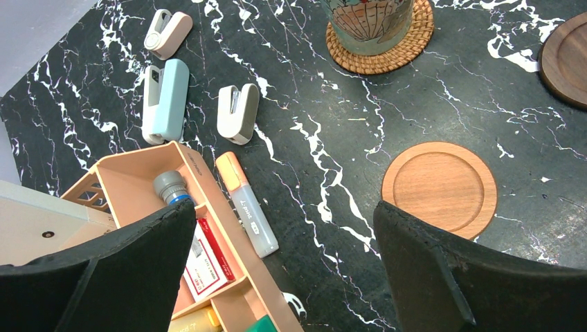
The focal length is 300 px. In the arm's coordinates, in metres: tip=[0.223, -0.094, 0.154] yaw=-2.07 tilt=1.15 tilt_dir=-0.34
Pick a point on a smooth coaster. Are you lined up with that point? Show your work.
Smooth coaster: at (439, 182)
Where the gripper would land if it went straight down: (334, 223)
Gap right in the image ≈ 0.092 m
Gap up in the image ≈ 0.032 m
Image right, in the arm's axes = (cos(yaw), sin(yaw)) = (cos(-2.07), sin(-2.07)) = (-0.479, -0.878)
Image up, in the arm's axes = (-sin(yaw), cos(yaw)) = (0.878, -0.479)
Move = gap right * image right + gap up * image up = 0.092 * (-0.479, -0.878) + 0.032 * (0.878, -0.479) = (-0.016, -0.096) m
Target = tip + move = (0.223, -0.094) + (-0.016, -0.096) = (0.207, -0.190) m
Distance to move = sqrt((-0.016)^2 + (-0.096)^2) = 0.097 m
Lined up (within 0.02 m)? 0.097 >= 0.02, so no
